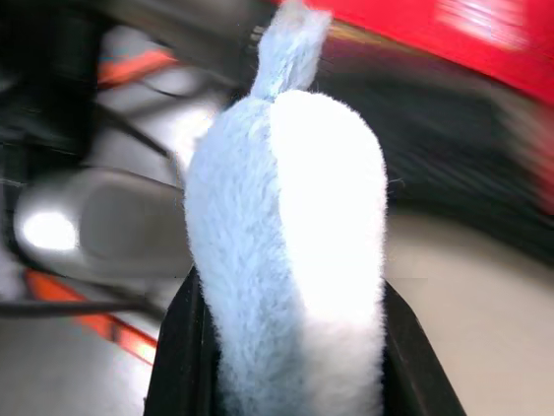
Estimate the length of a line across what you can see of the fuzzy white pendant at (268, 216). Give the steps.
Real span ≈ 3.6 cm
Edges: (185, 216), (385, 216)
Apparent span = 385 - 185 = 200 px
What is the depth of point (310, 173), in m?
0.062
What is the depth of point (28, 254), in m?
0.285
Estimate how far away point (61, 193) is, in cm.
27.6
